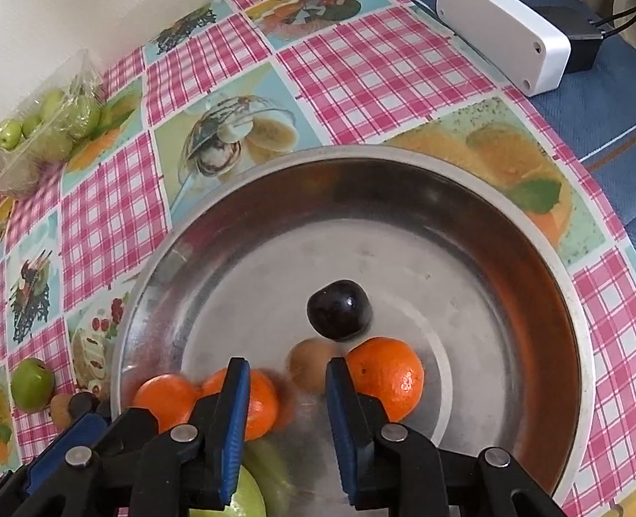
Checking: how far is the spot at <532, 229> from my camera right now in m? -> 0.129
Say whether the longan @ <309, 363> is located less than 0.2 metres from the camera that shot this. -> Yes
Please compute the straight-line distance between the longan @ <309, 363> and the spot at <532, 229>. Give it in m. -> 0.119
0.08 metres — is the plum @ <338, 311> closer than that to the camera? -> No
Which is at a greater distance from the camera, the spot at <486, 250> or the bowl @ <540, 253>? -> spot at <486, 250>
